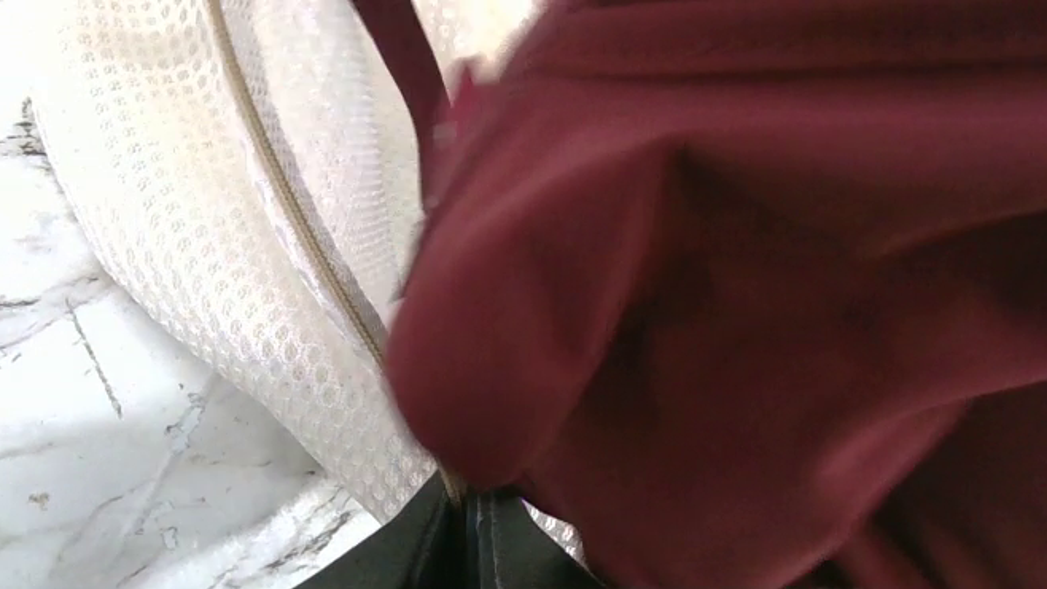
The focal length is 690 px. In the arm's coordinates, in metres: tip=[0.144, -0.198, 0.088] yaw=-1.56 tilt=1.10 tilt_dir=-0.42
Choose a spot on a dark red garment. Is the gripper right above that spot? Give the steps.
Dark red garment: pixel (782, 325)
Going straight down, the gripper lands at: (465, 476)
Error right in the picture ≈ -0.005 m (measured parallel to the ground, though from here the point appears right of the landing spot)
Error up in the picture ≈ 0.023 m
Picture right, in the arm's axes = (cos(yaw), sin(yaw)) = (cos(-1.56), sin(-1.56)) = (0.011, -1.000)
Picture up, in the arm's axes = (-sin(yaw), cos(yaw)) = (1.000, 0.011)
Move = error right × picture right + error up × picture up = -0.005 × (0.011, -1.000) + 0.023 × (1.000, 0.011) = (0.023, 0.005) m
Target = tip + move = (0.144, -0.198) + (0.023, 0.005) = (0.167, -0.193) m
Length of the move = √(0.023² + 0.005²) = 0.024 m
Lined up (within 0.02 m)? 0.024 ≥ 0.02, so no
